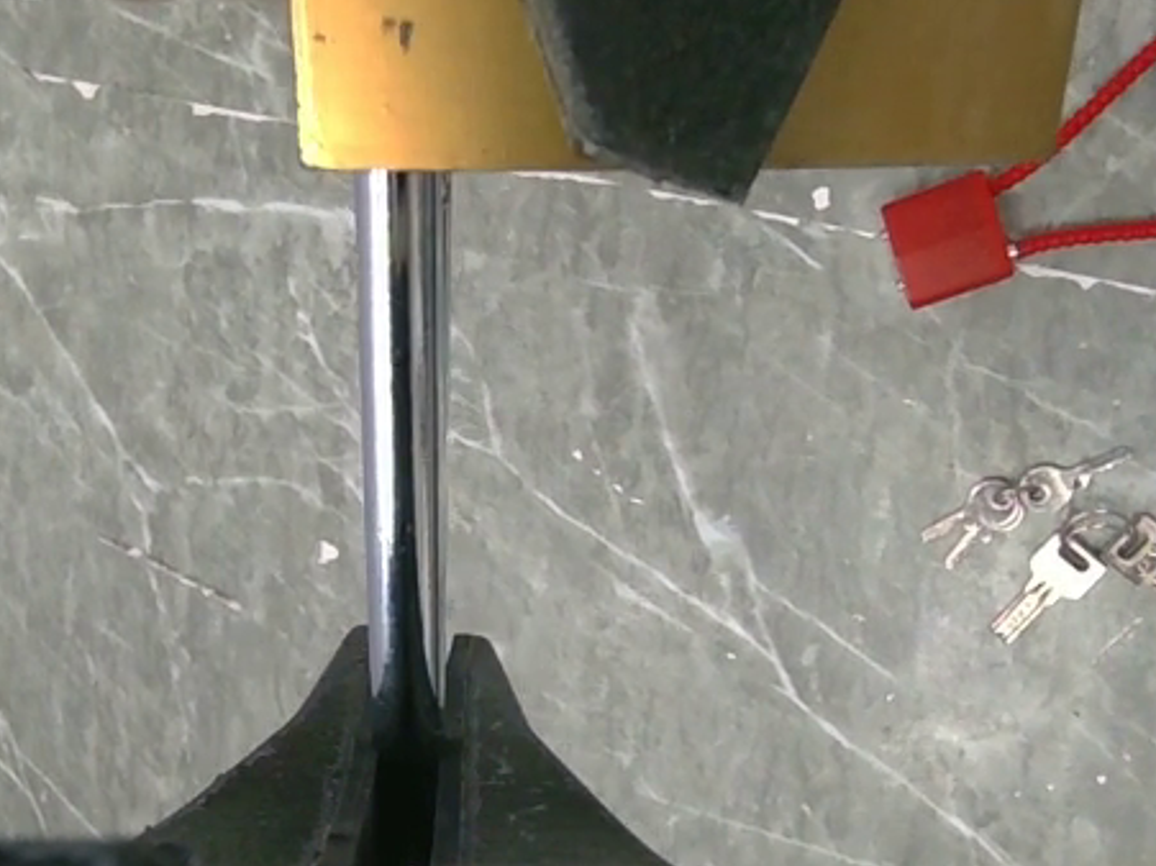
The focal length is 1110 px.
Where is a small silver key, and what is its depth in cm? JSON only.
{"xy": [1067, 567], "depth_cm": 34.6}
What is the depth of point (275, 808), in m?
0.085
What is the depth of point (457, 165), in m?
0.080
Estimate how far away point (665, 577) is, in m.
0.420
